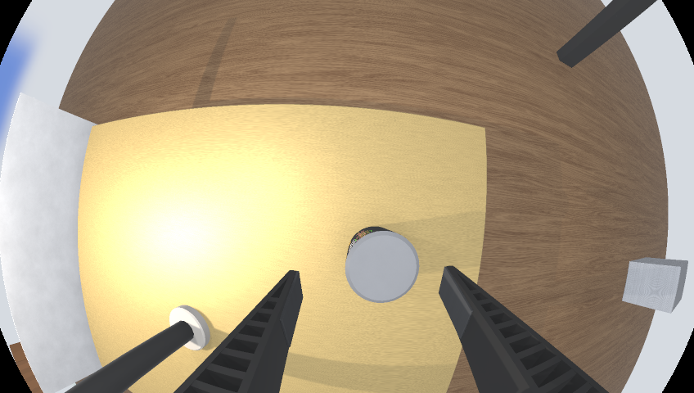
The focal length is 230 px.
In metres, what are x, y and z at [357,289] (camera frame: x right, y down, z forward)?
(0.010, 0.090, 0.211)

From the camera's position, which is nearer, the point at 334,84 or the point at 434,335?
the point at 434,335

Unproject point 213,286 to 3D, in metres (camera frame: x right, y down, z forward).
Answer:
(-0.225, 0.151, 0.324)

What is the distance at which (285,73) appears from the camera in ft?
3.42

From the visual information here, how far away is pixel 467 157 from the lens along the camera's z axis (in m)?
0.33

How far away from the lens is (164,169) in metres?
0.34

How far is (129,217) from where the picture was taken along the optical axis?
34.0 cm

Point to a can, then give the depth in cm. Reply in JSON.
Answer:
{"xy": [380, 264], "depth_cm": 21.3}

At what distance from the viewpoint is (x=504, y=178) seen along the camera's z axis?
3.157 feet

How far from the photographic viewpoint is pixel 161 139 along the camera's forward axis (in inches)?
13.83

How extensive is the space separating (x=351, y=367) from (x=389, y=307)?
12.7cm

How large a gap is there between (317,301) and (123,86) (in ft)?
7.43

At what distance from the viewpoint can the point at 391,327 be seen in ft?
1.02

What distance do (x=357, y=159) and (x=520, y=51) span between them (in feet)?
5.38

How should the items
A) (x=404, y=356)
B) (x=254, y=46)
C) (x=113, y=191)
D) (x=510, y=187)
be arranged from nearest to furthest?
(x=404, y=356), (x=113, y=191), (x=510, y=187), (x=254, y=46)

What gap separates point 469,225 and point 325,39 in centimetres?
120.1

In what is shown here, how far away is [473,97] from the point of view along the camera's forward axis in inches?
39.47
